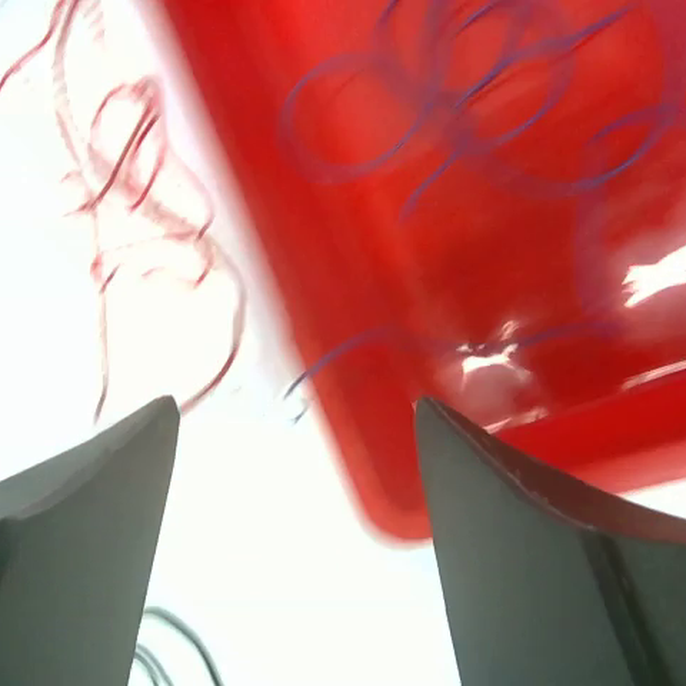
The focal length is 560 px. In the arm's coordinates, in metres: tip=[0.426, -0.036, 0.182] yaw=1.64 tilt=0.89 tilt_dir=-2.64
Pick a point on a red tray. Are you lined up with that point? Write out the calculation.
Red tray: pixel (570, 303)
Going straight down, the gripper lands at: (440, 356)
Error right in the picture ~ 0.061 m
Error up in the picture ~ 0.028 m
Picture right, in the arm's axes = (cos(yaw), sin(yaw)) = (cos(1.64), sin(1.64)) = (-0.069, 0.998)
Picture up, in the arm's axes = (-sin(yaw), cos(yaw)) = (-0.998, -0.069)
Move = error right * picture right + error up * picture up = 0.061 * (-0.069, 0.998) + 0.028 * (-0.998, -0.069) = (-0.032, 0.059) m
Target = tip + move = (0.426, -0.036) + (-0.032, 0.059) = (0.394, 0.023) m
Length of the move = sqrt((-0.032)**2 + 0.059**2) = 0.067 m
Lined up (within 0.02 m)? 0.067 >= 0.02, so no
